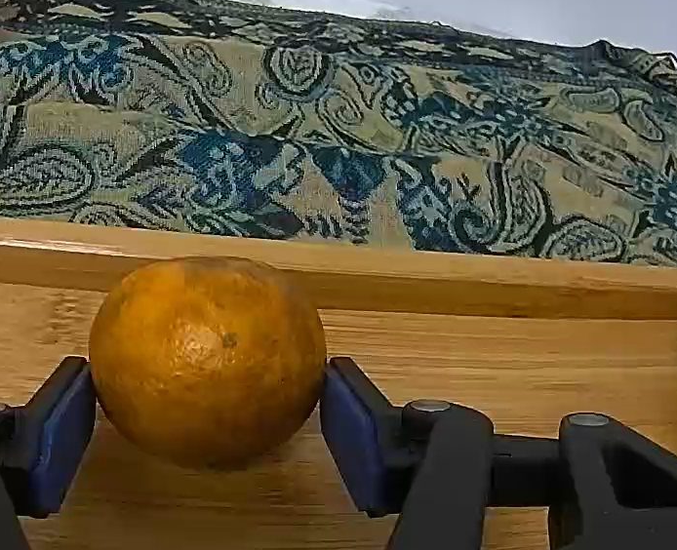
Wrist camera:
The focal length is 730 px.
further back: the surface at x=3, y=193 or the surface at x=183, y=69: The surface at x=183, y=69
distance from camera to the surface at x=71, y=62: 0.291 m
the surface at x=75, y=66 z distance from camera: 0.292 m
the surface at x=71, y=62 to the surface at x=489, y=310 dist: 0.202 m
